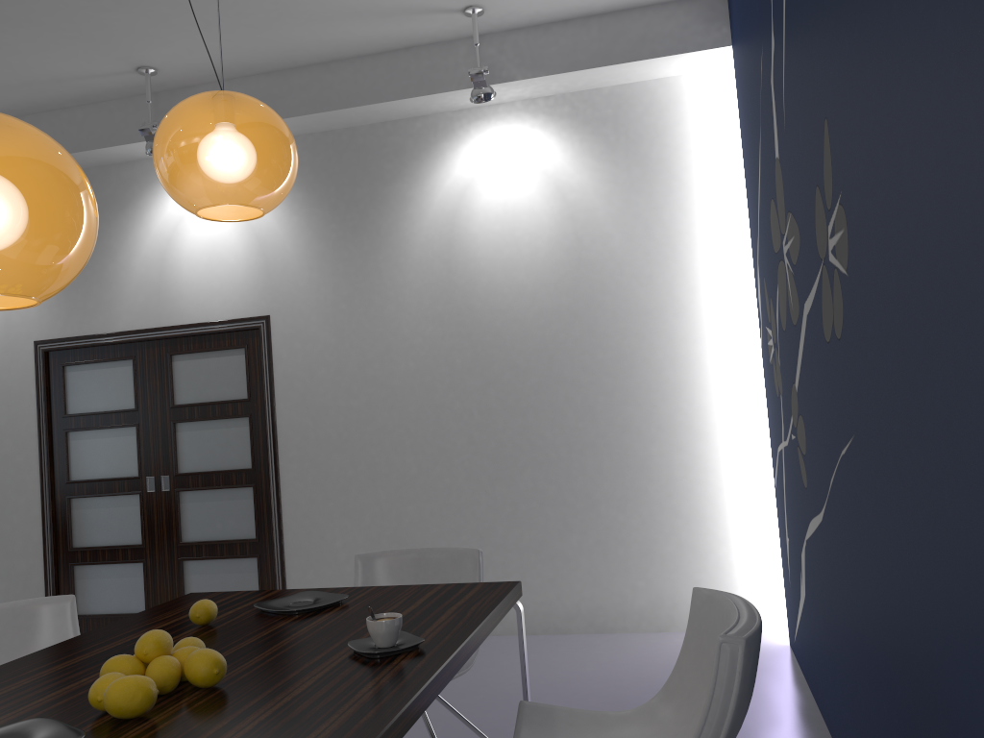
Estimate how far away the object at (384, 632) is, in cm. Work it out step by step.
Edge pixels: (366, 627), (401, 627)
True span ≈ 7.9 cm
Span in pixels = 401 − 366 = 35 px
Focal length ≈ 850 px
Depth = focal length × true span ÷ span in pixels = 850 × 7.9 ÷ 35 = 191.9 cm
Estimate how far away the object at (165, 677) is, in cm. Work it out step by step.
Edge pixels: (163, 655), (163, 694)
True span ≈ 7.9 cm
Span in pixels = 694 − 655 = 39 px
Depth = focal length × true span ÷ span in pixels = 850 × 7.9 ÷ 39 = 172.2 cm
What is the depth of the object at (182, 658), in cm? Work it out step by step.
Edge pixels: (199, 646), (182, 678)
True span ≈ 7.5 cm
Span in pixels = √((199 − 182)² + (678 − 646)²) = 36 px
Depth = focal length × true span ÷ span in pixels = 850 × 7.5 ÷ 36 = 177.1 cm
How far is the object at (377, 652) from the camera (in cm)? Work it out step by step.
Edge pixels: (354, 651), (423, 638)
True span ≈ 15.9 cm
Span in pixels = √((423 − 354)² + (651 − 638)²) = 70 px
Depth = focal length × true span ÷ span in pixels = 850 × 15.9 ÷ 70 = 193.1 cm
